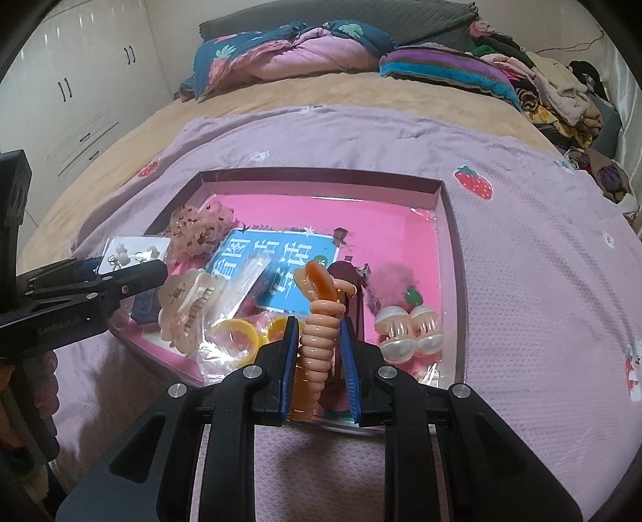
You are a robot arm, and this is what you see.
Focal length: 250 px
distance from camera to the spot at 172,360? Round it.
Maybe 17 cm.
Can you tell how far the spot at 520,311 is from the camera? Round it.
Maybe 15 cm.
Distance from camera to the spot at 328,474: does it exceed 20 cm? (Y/N)
N.
For this image, determine the depth of the spot at 210,268. Round it.
About 22 cm.
How far off is the spot at 182,134 from whoever took this picture? Round it.
It's 48 cm away.
i need the depth for the spot at 289,456
Round it.
12 cm.
Find the distance between the spot at 210,268 and the spot at 289,456. Round it.
It comes to 18 cm.
How far away does the spot at 293,303 sit from the point where this was shot? Round it.
Approximately 19 cm.
